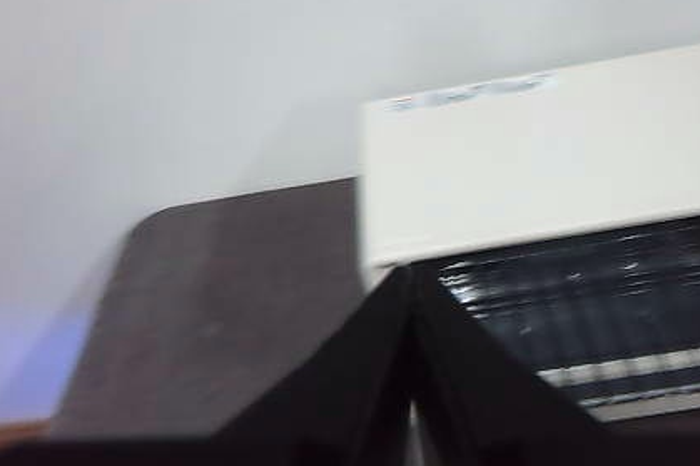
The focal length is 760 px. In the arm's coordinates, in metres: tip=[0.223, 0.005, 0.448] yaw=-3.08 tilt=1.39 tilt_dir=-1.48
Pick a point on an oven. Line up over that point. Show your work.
Oven: at (632, 206)
Spot straight below the gripper: below the image
Error right in the image: about 0.108 m
Error up in the image: about 0.310 m
Image right, in the arm's axes = (cos(yaw), sin(yaw)) = (cos(-3.08), sin(-3.08)) = (-0.998, -0.062)
Image up, in the arm's axes = (-sin(yaw), cos(yaw)) = (0.062, -0.998)
Move = error right * image right + error up * image up = 0.108 * (-0.998, -0.062) + 0.310 * (0.062, -0.998) = (-0.089, -0.316) m
Target = tip + move = (0.223, 0.005) + (-0.089, -0.316) = (0.134, -0.311) m
Length of the move = sqrt((-0.089)^2 + (-0.316)^2) = 0.328 m
Lined up already (within 0.02 m)? 0.328 >= 0.02, so no
